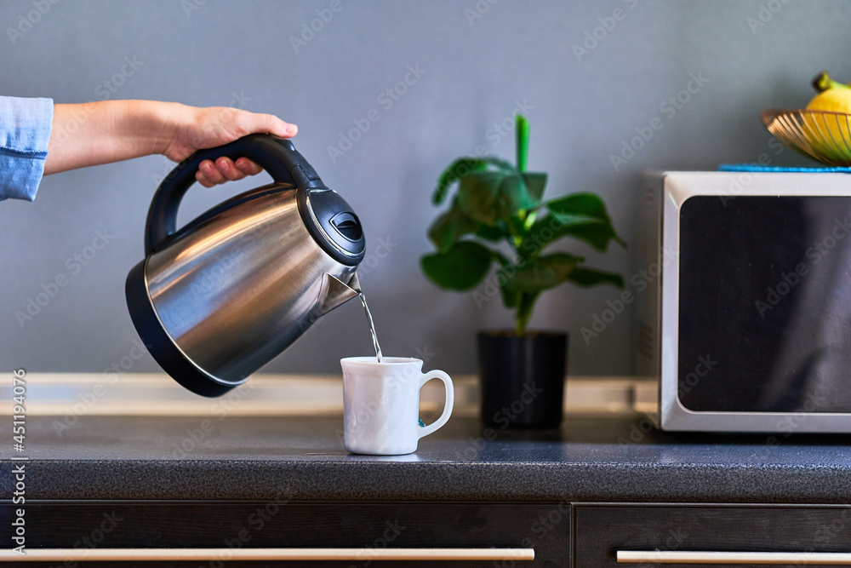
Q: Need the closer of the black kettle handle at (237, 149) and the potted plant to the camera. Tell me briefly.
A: The black kettle handle.
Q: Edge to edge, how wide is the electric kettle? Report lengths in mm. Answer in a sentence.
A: I'd put it at 174 mm.
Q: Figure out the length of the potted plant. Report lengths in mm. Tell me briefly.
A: 329 mm, roughly.
